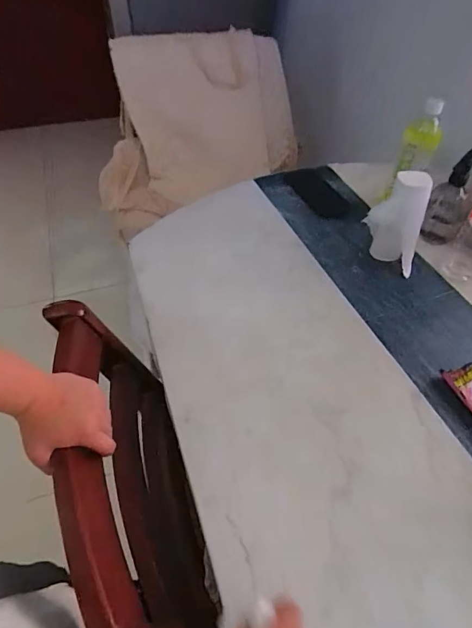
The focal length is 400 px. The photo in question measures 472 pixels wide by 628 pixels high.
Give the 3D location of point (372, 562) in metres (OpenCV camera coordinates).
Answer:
(0.153, 0.279, 0.453)

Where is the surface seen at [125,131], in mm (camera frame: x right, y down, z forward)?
(-416, -685, 1519)

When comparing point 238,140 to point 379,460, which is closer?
point 379,460

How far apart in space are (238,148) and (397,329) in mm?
1008

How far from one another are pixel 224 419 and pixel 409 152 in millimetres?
601

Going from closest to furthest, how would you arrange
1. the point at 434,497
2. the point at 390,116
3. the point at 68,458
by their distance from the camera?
the point at 68,458 < the point at 434,497 < the point at 390,116

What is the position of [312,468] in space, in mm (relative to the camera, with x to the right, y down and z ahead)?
(98, 198, 519)

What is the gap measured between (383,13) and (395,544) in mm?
1277

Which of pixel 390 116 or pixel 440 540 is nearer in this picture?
pixel 440 540

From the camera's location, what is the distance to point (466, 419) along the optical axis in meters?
0.557

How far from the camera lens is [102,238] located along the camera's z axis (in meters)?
1.641

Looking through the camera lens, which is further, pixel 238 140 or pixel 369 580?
pixel 238 140

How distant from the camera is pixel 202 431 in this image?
21.27 inches

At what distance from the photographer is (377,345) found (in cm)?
61.7

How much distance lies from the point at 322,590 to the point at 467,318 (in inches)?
18.60

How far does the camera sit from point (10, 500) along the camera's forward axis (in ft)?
1.971

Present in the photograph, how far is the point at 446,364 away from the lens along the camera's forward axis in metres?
0.605

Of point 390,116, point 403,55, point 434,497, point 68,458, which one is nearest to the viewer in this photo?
point 68,458

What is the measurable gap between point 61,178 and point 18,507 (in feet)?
5.053

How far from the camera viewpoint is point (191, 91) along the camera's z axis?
4.282 ft

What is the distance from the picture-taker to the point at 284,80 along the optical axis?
4.167ft

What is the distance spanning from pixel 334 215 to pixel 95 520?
692 mm

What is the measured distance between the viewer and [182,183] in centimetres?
144.4
